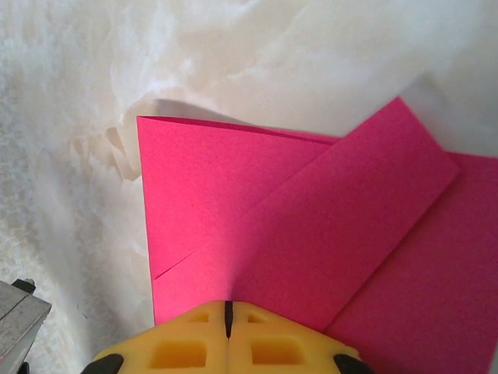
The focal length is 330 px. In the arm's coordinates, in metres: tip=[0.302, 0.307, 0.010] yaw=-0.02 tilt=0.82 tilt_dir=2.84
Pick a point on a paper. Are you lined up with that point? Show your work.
Paper: pixel (278, 221)
Going straight down, the gripper lands at: (237, 314)
Offset right in the image ≈ 0.013 m
Offset up in the image ≈ 0.031 m
Image right, in the arm's axes = (cos(yaw), sin(yaw)) = (cos(-0.02), sin(-0.02)) = (1.000, -0.020)
Image up, in the arm's axes = (-sin(yaw), cos(yaw)) = (0.020, 1.000)
Move = offset right × image right + offset up × image up = 0.013 × (1.000, -0.020) + 0.031 × (0.020, 1.000) = (0.014, 0.031) m
Goal = tip + move = (0.302, 0.307) + (0.014, 0.031) = (0.316, 0.338) m
Length of the move = √(0.014² + 0.031²) = 0.034 m
Lined up (within 0.02 m)? 0.034 ≥ 0.02, so no
